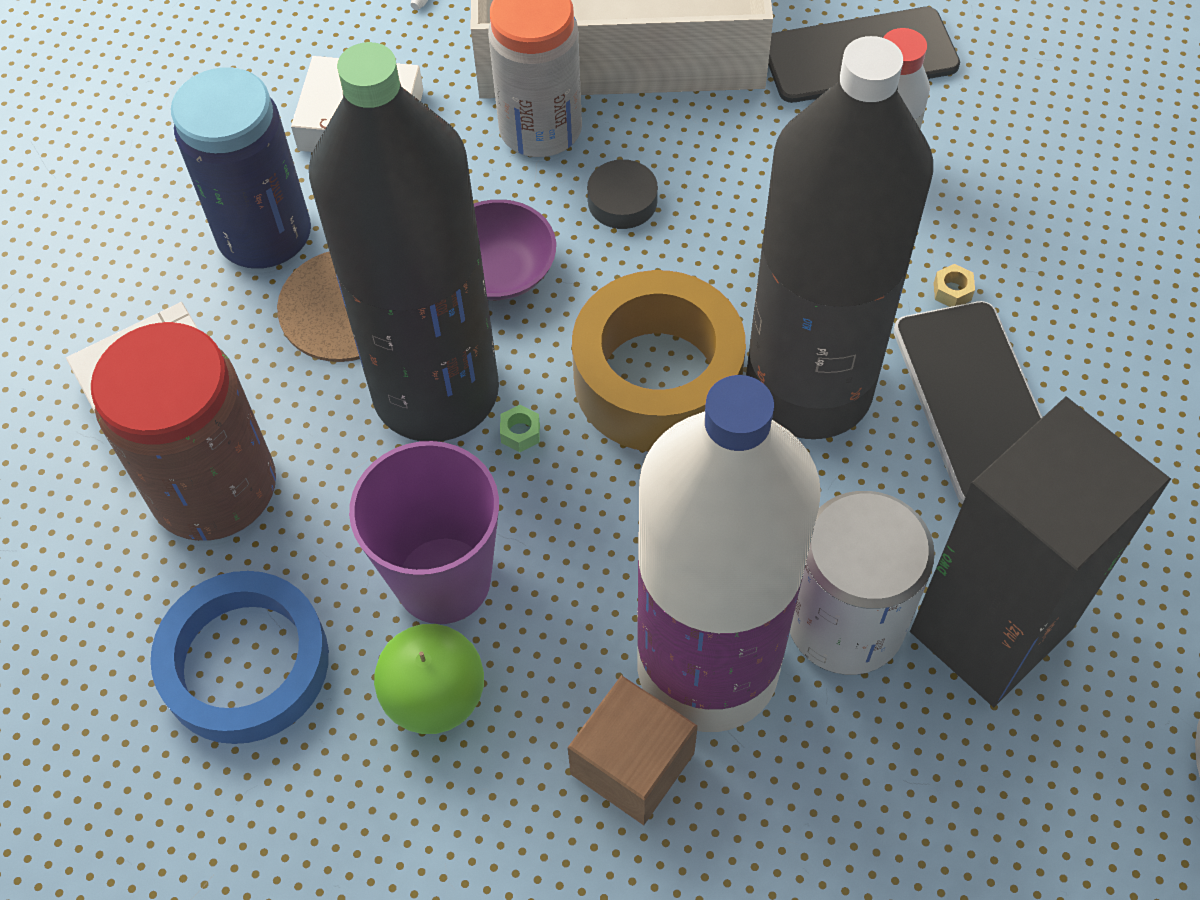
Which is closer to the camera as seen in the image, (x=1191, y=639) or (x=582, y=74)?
(x=1191, y=639)

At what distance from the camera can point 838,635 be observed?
0.88m

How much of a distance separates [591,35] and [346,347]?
29.6 cm

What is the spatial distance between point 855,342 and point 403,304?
0.893 feet

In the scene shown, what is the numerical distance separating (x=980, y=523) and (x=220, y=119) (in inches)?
21.41

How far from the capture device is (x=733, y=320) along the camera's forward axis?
3.297ft

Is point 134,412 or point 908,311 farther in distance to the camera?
point 908,311

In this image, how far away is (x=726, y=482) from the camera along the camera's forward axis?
0.69 metres

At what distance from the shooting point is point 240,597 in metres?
0.95

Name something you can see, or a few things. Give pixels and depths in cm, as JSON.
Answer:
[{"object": "jar", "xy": [183, 430], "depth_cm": 87.1}]

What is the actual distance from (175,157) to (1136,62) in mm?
743

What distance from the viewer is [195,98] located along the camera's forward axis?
987 millimetres

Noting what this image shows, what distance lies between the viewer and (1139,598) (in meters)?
0.95

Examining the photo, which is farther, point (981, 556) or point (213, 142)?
point (213, 142)

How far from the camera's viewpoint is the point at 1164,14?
120.0cm

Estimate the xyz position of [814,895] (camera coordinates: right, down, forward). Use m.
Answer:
(0.123, 0.255, 0.867)

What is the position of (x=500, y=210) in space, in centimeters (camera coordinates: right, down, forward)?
(-7.2, -17.2, 108.9)

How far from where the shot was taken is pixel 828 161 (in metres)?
0.80
